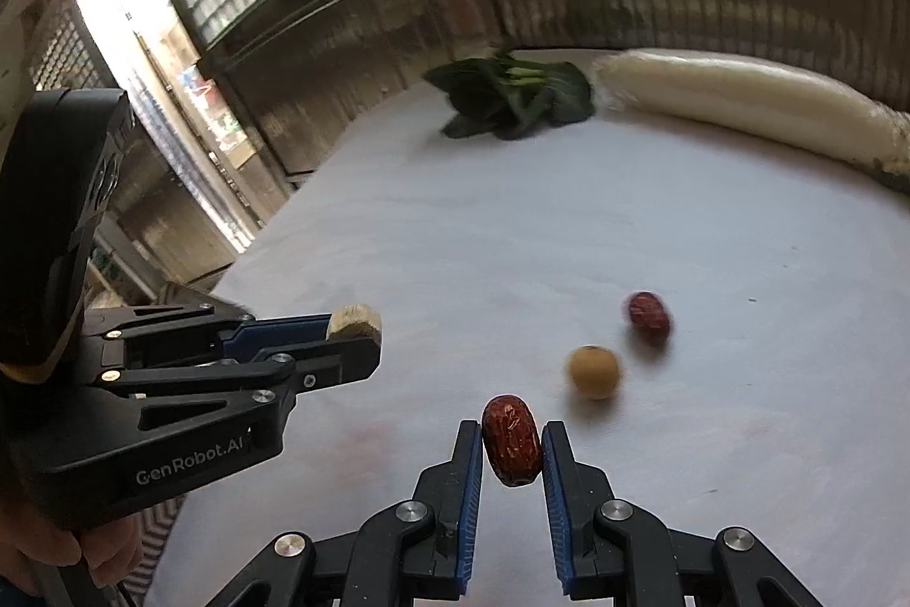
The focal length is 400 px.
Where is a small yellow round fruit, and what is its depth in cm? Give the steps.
Position in the image: (595, 374)
Endpoints: (593, 346), (593, 400)
Size in the image = 400 − 346 = 54 px
Physical size ≈ 2.3 cm
Depth = focal length × physical size / size in the image = 400 × 2.3 / 54 = 17.0 cm
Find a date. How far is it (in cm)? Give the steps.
Position in the image: (509, 427)
Endpoints: (499, 396), (522, 485)
Size in the image = √((522 − 499)² + (485 − 396)²) = 92 px
Physical size ≈ 2.8 cm
Depth = focal length × physical size / size in the image = 400 × 2.8 / 92 = 12.2 cm
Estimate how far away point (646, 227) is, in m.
0.231
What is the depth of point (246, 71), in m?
0.693
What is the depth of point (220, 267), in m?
1.771
